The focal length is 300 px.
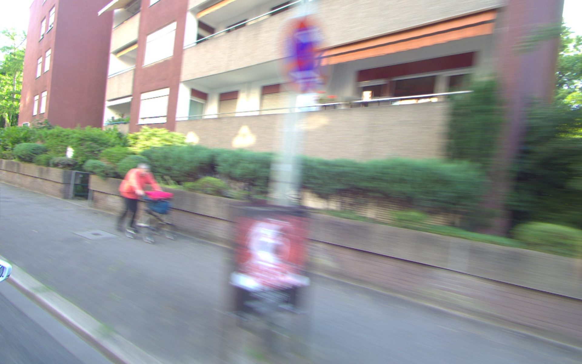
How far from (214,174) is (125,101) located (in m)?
12.0

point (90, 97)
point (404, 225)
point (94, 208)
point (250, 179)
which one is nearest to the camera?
point (404, 225)

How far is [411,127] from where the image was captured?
5.81 meters

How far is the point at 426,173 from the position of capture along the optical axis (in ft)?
13.7

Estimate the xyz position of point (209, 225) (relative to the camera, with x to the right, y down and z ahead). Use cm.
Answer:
(-169, 68, 608)

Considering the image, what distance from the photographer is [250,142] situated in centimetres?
897

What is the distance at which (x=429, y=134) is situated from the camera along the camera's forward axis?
5554mm

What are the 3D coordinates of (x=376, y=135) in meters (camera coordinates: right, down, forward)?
(1.75, -1.10, 6.26)

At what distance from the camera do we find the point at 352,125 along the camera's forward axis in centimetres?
666

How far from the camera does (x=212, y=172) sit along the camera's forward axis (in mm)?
6801

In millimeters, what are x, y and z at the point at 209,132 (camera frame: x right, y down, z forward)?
(-2909, -1930, 10437)

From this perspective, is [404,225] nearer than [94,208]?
Yes

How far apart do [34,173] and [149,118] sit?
508 cm

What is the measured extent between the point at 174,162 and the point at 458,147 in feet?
18.9

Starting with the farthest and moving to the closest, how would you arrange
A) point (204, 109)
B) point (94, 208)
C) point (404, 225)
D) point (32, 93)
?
1. point (32, 93)
2. point (204, 109)
3. point (94, 208)
4. point (404, 225)

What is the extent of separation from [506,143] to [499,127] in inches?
29.2

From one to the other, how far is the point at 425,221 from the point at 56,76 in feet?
79.8

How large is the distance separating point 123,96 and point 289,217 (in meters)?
17.2

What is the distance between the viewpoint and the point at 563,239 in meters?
3.28

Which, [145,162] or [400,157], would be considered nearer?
[400,157]

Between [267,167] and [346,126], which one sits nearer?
[267,167]

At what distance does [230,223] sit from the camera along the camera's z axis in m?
5.75

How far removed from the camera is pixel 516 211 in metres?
5.67
